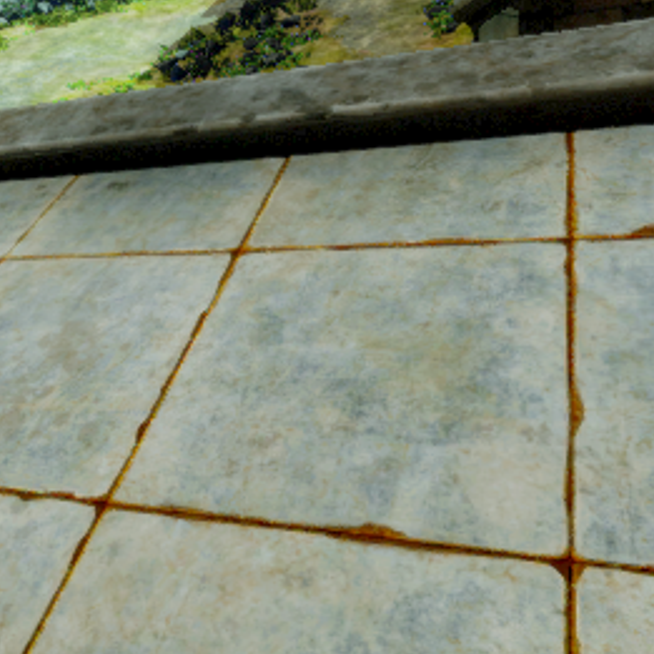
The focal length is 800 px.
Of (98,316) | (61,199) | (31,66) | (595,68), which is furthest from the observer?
(31,66)

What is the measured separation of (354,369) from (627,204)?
1231mm

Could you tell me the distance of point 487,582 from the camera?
208 cm

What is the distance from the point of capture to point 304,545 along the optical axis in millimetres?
2247

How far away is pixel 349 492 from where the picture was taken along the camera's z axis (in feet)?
7.70

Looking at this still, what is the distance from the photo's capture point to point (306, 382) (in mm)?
2713

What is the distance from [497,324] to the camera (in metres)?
2.74

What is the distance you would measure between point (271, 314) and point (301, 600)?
1.16 meters

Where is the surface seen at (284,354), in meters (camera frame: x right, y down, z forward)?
(-0.16, 0.08, 2.84)

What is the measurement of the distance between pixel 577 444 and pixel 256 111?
7.68ft

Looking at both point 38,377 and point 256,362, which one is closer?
point 256,362

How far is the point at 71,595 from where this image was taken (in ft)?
7.41

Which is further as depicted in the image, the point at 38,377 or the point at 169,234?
the point at 169,234

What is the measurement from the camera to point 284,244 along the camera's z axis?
337 cm

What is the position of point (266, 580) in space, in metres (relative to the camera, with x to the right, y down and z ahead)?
(-0.17, 0.64, 2.19)

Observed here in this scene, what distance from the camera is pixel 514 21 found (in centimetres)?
745

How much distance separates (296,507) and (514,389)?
732 mm

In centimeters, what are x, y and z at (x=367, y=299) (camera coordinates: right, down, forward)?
(13, -12, 298)

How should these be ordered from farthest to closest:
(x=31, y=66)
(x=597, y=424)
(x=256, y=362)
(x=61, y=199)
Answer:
(x=31, y=66), (x=61, y=199), (x=256, y=362), (x=597, y=424)

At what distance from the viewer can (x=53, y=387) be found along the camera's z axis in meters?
2.96

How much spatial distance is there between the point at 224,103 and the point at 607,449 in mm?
2650

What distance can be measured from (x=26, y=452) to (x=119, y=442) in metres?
0.35

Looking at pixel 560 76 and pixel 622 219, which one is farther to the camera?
pixel 560 76
